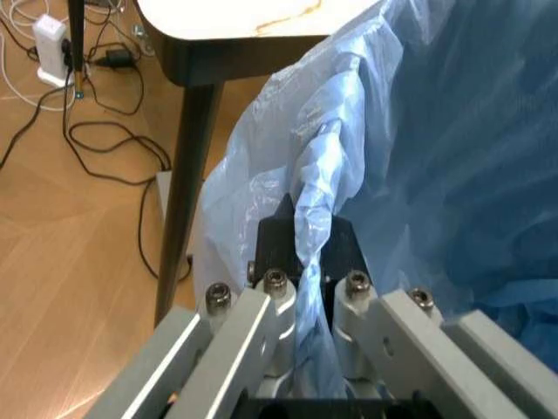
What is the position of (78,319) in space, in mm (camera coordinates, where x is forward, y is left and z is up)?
(747, 530, -216)

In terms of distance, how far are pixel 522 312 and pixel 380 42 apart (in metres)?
0.173

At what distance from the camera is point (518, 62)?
0.153 metres

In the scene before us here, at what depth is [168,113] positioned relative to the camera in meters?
1.138

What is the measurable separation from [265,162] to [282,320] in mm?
73

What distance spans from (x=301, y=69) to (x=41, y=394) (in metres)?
0.859

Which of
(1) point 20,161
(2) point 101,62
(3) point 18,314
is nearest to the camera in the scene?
(3) point 18,314

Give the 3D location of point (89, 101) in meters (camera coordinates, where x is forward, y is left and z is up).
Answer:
(1.022, 0.686, 0.300)

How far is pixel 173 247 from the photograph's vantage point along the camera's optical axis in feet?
1.674

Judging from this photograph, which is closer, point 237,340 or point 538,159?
point 237,340

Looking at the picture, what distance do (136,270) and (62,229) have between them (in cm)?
22.5

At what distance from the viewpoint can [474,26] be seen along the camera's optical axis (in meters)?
0.148

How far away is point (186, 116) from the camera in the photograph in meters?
0.365

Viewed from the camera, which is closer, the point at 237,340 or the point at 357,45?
the point at 237,340

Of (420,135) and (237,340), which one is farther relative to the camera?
(420,135)

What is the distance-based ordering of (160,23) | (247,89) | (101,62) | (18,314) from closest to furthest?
1. (160,23)
2. (18,314)
3. (101,62)
4. (247,89)

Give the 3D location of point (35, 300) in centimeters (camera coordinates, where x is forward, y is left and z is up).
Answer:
(72.8, 62.9, -17.3)

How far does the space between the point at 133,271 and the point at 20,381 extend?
0.986ft

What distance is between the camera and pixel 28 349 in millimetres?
685

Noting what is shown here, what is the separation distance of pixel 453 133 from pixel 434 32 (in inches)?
2.26

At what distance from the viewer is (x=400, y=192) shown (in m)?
0.208

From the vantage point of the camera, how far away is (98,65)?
1.099 m

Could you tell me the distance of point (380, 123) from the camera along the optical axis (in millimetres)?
159
